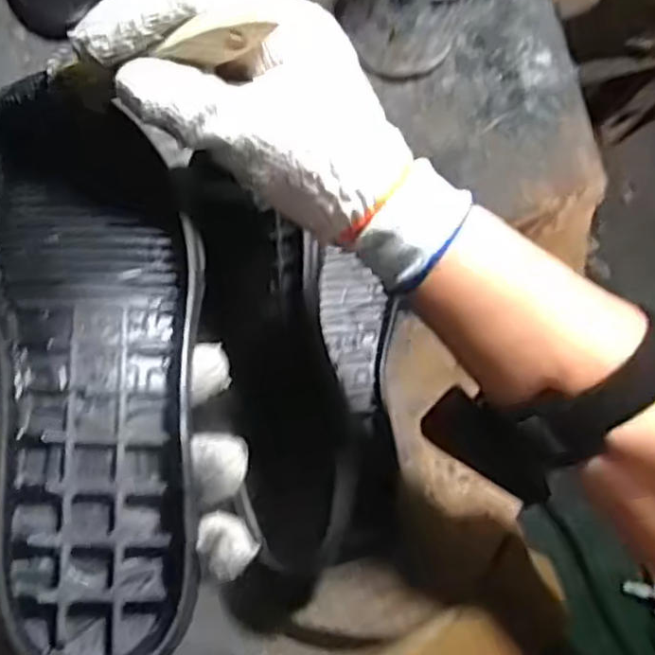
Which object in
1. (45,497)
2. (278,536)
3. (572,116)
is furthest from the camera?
(572,116)

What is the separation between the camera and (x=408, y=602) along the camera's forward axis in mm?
448

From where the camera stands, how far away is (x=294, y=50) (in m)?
0.30

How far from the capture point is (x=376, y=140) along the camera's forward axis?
31.4cm

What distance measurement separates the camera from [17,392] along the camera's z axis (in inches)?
10.22

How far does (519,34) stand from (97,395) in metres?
0.52

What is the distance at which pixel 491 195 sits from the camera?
0.56m

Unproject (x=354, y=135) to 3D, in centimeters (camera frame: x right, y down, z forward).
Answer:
(0.9, -8.2, 30.7)

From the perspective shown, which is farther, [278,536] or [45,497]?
[278,536]

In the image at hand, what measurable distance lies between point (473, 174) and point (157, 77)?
33.7 cm

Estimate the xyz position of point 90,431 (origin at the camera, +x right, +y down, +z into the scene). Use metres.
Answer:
(-0.096, 0.042, 0.262)

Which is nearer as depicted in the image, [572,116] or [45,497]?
[45,497]

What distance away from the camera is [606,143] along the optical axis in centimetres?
130.4

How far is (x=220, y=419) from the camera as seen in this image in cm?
46.8

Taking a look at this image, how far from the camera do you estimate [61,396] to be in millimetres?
265

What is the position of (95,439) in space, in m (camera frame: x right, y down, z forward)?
(-0.094, 0.046, 0.262)

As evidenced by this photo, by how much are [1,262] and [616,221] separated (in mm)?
1177

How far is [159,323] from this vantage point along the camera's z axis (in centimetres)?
29.1

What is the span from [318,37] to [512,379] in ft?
0.57

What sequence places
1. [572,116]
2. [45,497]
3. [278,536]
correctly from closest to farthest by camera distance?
[45,497]
[278,536]
[572,116]

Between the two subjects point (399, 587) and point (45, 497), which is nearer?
point (45, 497)

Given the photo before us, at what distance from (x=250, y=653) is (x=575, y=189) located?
42.5cm

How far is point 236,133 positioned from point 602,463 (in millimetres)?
217
